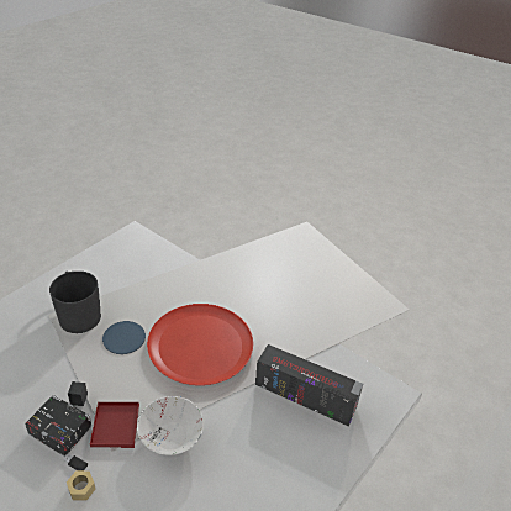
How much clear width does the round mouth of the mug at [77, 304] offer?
~4 in
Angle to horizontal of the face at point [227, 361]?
~0°
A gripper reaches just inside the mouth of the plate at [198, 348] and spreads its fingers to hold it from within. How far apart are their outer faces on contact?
~8 in
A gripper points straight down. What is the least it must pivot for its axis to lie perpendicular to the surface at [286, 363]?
~0°
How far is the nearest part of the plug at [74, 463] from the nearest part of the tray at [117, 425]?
~1 in
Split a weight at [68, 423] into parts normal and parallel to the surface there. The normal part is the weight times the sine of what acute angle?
~90°
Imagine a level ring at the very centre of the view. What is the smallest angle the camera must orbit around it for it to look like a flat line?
~40°
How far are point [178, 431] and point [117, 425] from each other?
~4 in
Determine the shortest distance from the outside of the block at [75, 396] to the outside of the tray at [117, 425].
~1 in
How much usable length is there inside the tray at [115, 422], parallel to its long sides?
~3 in
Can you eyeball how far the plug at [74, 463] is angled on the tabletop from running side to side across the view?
~26°
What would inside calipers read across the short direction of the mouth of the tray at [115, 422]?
~3 in
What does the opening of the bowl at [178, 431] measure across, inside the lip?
~4 in
